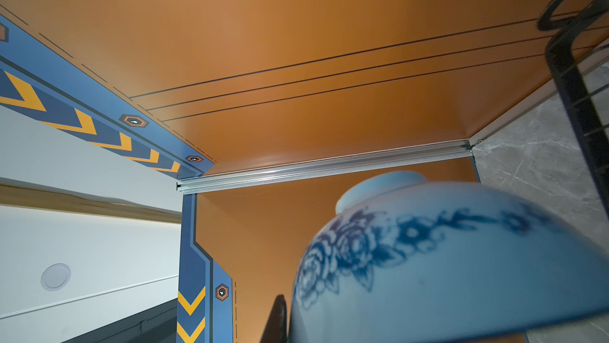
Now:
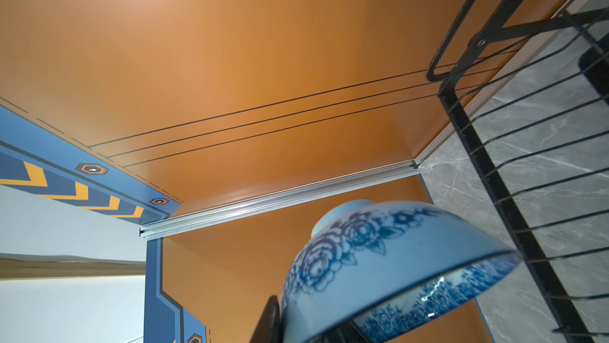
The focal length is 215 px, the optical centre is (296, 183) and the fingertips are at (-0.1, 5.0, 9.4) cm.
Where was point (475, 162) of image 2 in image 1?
[586, 147]
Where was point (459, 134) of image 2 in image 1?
[568, 109]
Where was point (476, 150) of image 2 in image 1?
[591, 133]
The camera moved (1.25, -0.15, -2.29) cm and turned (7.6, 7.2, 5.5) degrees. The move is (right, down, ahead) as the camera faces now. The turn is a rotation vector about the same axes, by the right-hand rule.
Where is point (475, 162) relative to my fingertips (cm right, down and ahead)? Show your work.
Same point in image 1: (586, 147)
Lens distortion: small
Without the rotation = (586, 147) rotated by (-7.6, -7.2, -5.5) degrees = (514, 157)
Parallax in x = 514 − 475 = 39 px
Pixels from centre = 514 − 296 = 218 px
Depth = (focal length × move right − pixels from centre × move ahead) ÷ parallax = (215 × 1.25 − 218 × (-2.29)) ÷ 39 = (268.75 − (-499.22)) ÷ 39 = 767.97 ÷ 39 = 19.7 cm
Right of the camera = (x − centre x) × depth ÷ focal length = (475 − 296) × 19.7 ÷ 215 = 16.4 cm
Down from the camera = (y − centre y) × depth ÷ focal length = (162 − 183) × 19.7 ÷ 215 = -1.9 cm
From the fingertips = (right, down, depth) − fingertips = (16.4, -1.9, 19.7) − (-0.1, 5.0, 9.4) = (16.5, -6.9, 10.3) cm
Would the fingertips close on that exact spot? no
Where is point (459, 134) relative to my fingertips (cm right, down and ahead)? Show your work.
Same point in image 1: (568, 109)
Lens distortion: small
Without the rotation = (568, 109) rotated by (-7.6, -7.2, -5.5) degrees = (493, 127)
Parallax in x = 493 − 459 = 34 px
Pixels from centre = 493 − 296 = 197 px
Depth = (focal length × move right − pixels from centre × move ahead) ÷ parallax = (215 × 1.25 − 197 × (-2.29)) ÷ 34 = (268.75 − (-451.13)) ÷ 34 = 719.88 ÷ 34 = 21.2 cm
Right of the camera ≈ 16.1 cm
Down from the camera ≈ -4.5 cm
From the fingertips = (right, down, depth) − fingertips = (16.1, -4.5, 21.2) − (-0.1, 5.0, 9.4) = (16.2, -9.5, 11.8) cm
Would the fingertips close on that exact spot? no
